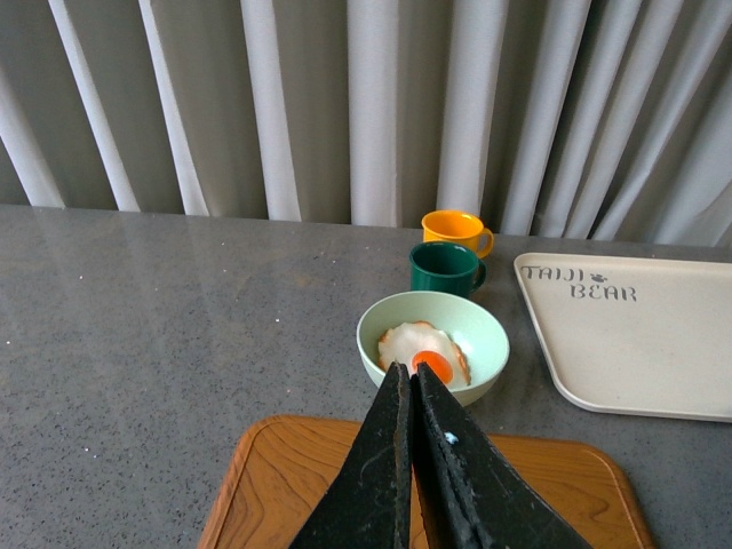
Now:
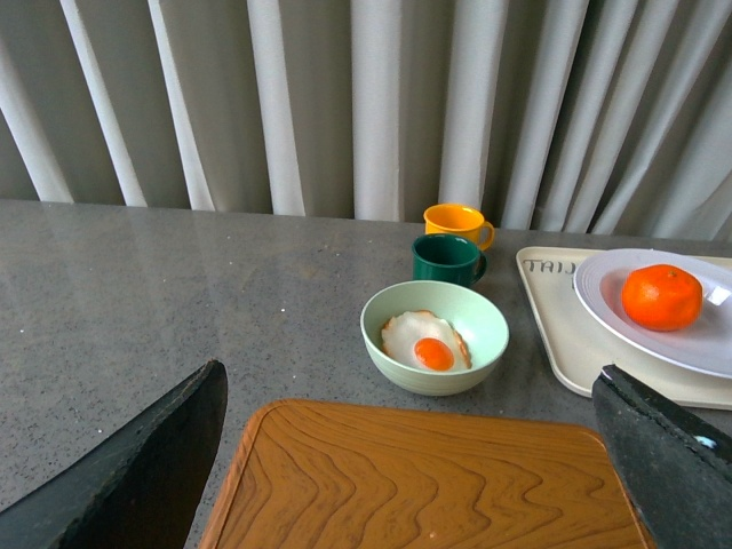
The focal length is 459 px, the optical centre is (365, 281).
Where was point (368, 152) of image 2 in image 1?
[365, 157]
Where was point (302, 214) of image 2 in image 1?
[298, 219]
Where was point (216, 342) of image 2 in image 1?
[209, 354]
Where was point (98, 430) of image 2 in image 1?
[85, 449]
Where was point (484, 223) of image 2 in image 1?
[483, 230]
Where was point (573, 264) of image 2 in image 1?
[571, 271]
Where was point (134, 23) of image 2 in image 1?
[125, 25]
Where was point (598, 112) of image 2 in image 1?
[599, 117]
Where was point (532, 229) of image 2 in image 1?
[532, 235]
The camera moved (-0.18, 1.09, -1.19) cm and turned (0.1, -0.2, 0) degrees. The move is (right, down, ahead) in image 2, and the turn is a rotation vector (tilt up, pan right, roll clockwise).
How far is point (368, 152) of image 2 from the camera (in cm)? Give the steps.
Same point in image 1: (365, 157)
Lens distortion: small
Corrected for the turn = (365, 157) rotated by (-0.1, 0.2, 0) degrees = (367, 158)
Shift in y = 158 - 152 = 6 px, too small to triangulate
Estimated depth ~ 64.2 cm
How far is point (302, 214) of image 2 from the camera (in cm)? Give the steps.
Same point in image 1: (298, 219)
Lens distortion: small
Corrected for the turn = (298, 219) rotated by (-0.1, 0.2, 0) degrees = (300, 220)
Shift in y = 220 - 214 = 6 px, too small to triangulate
Estimated depth ~ 70.8 cm
